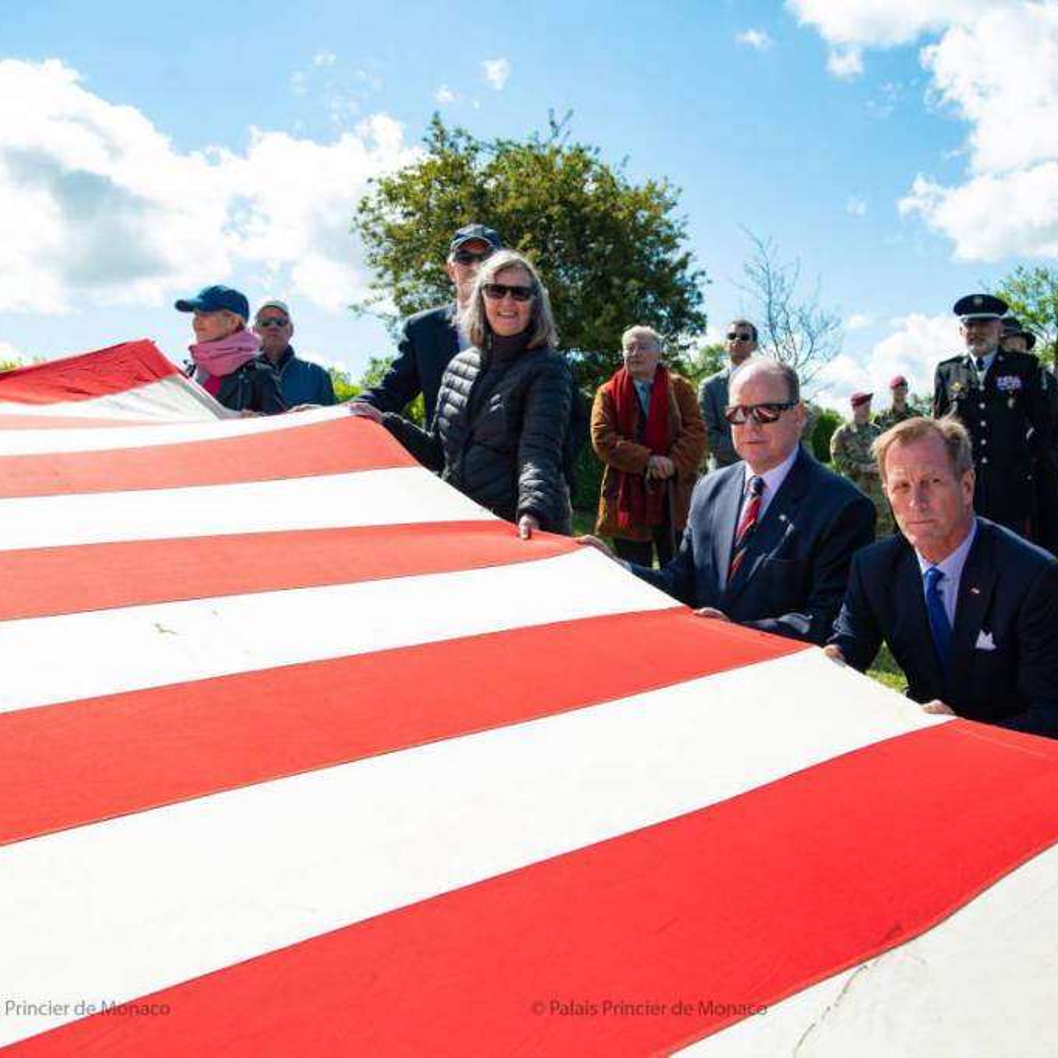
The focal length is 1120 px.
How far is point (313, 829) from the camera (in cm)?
150.3
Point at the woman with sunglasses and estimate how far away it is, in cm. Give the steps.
Position in the image: (501, 405)
Opposite edges: (501, 253), (519, 535)
Apparent size = √((519 − 501)² + (535 − 253)²) = 283 px
Physical size ≈ 75.2 cm
Depth = focal length × physical size / apparent size = 1120 × 75.2 / 283 = 297.6 cm
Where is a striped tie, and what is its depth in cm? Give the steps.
Position in the image: (747, 524)
Opposite edges: (730, 580), (759, 477)
Apparent size = √((759 − 730)² + (580 − 477)²) = 107 px
Physical size ≈ 26.0 cm
Depth = focal length × physical size / apparent size = 1120 × 26.0 / 107 = 272.1 cm
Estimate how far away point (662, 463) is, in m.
4.59
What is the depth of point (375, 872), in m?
1.45
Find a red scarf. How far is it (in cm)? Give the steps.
Position in the image: (654, 439)
Opposite edges: (643, 524), (657, 366)
Apparent size = √((657 − 643)² + (524 − 366)²) = 159 px
Physical size ≈ 66.8 cm
Depth = focal length × physical size / apparent size = 1120 × 66.8 / 159 = 470.5 cm
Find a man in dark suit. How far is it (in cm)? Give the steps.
Position in the image: (961, 597)
Opposite edges: (879, 442), (1037, 733)
Apparent size = √((1037 − 879)² + (733 − 442)²) = 331 px
Physical size ≈ 70.6 cm
Depth = focal length × physical size / apparent size = 1120 × 70.6 / 331 = 238.9 cm
